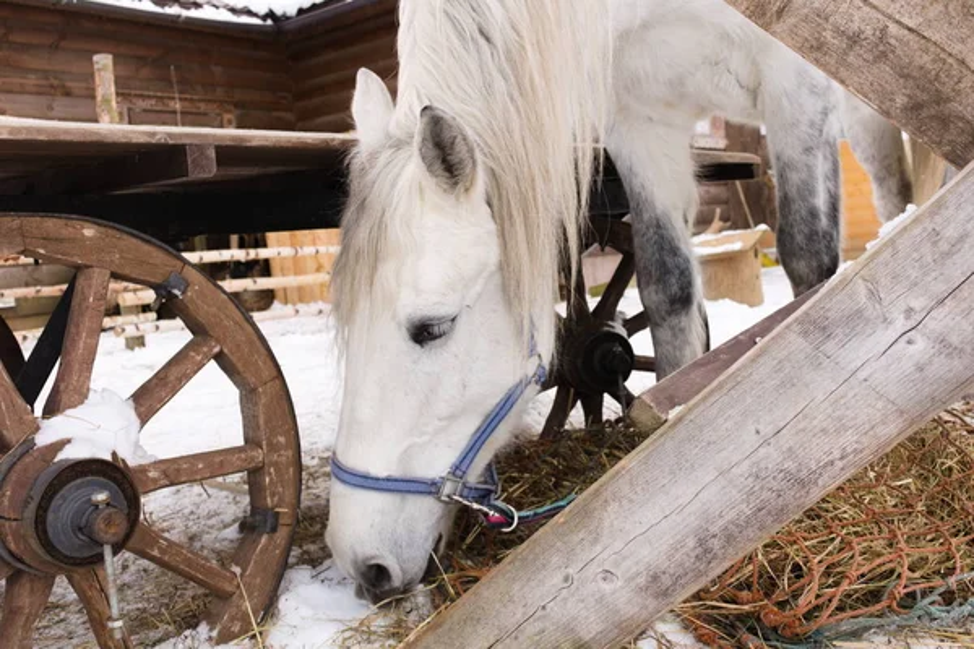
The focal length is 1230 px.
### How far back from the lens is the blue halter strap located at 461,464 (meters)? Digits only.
1.80

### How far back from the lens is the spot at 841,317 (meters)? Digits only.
1.29

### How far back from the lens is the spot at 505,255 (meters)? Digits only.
1.80

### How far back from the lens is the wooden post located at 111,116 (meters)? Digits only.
4.76

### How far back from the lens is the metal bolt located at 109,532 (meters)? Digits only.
1.51

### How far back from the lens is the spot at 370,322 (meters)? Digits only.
1.75

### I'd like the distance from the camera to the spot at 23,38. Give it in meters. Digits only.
6.12

